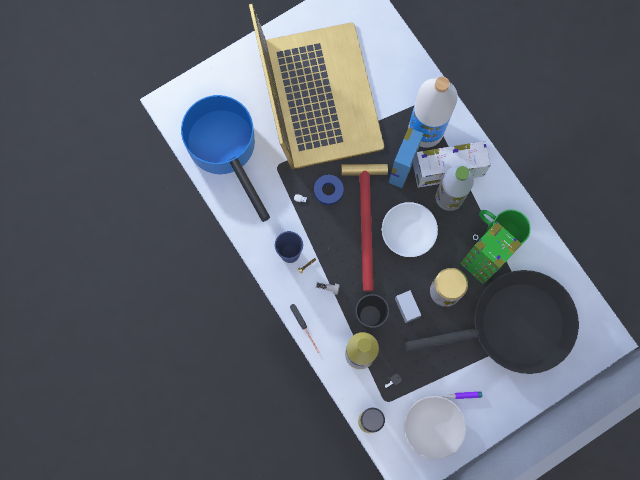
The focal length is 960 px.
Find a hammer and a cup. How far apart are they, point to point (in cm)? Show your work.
Hammer: at (366, 214), depth ~ 226.6 cm
Cup: at (289, 246), depth ~ 227.1 cm
Offset in the image plane ~ 19.8 cm
Depth offset = 227.1 - 226.6 = 0.5 cm
Straight-line distance = sqrt(offset in the image plane**2 + depth offset**2) = sqrt(19.8**2 + 0.5**2) = 19.8 cm
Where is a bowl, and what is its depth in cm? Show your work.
Location: (409, 229)
Opposite edges: (382, 229), (437, 229)
Apparent size = 437 - 382 = 55 px
Actual size ~ 13.0 cm
Distance from the camera = focal length * actual size / apparent size = 960 * 13.0 / 55 = 226.9 cm
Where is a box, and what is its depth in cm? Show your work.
Location: (448, 158)
Opposite edges: (414, 170), (488, 158)
Apparent size = sqrt((488 - 414)**2 + (170 - 158)**2) = 75 px
Actual size ~ 17.4 cm
Distance from the camera = focal length * actual size / apparent size = 960 * 17.4 / 75 = 222.7 cm
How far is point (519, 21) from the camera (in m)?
3.12
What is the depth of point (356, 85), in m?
2.35
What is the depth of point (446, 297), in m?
2.14
